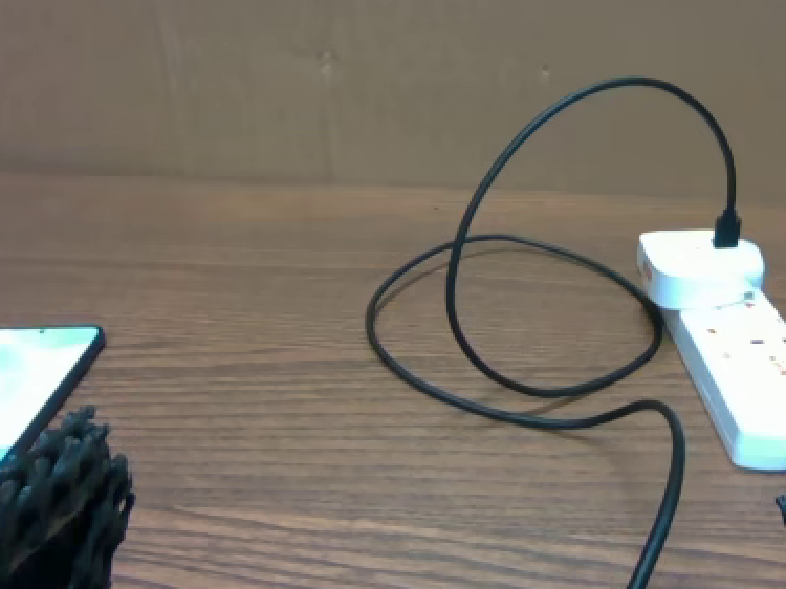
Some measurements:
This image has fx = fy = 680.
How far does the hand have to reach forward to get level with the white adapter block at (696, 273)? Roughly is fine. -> About 11 in along the axis.
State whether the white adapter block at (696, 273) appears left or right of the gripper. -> Looks like right.
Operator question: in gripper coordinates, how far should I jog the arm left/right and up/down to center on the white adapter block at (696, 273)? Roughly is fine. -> The gripper should go 5 in to the right and 5 in down.
